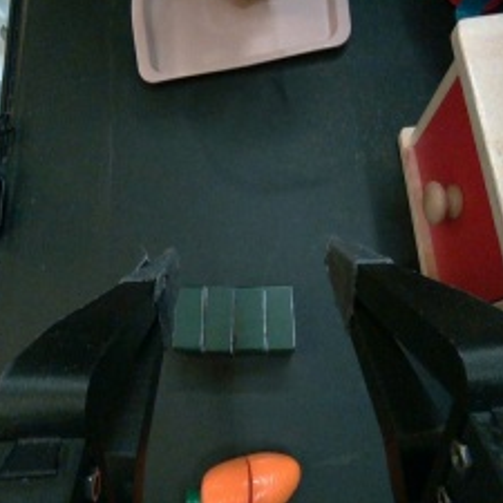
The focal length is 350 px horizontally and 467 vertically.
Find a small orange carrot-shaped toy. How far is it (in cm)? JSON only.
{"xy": [267, 479], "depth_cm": 22.8}
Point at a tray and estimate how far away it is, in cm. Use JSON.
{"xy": [186, 21], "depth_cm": 37.8}
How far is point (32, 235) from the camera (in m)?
0.319
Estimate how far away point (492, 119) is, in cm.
20.8
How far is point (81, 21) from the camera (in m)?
0.391
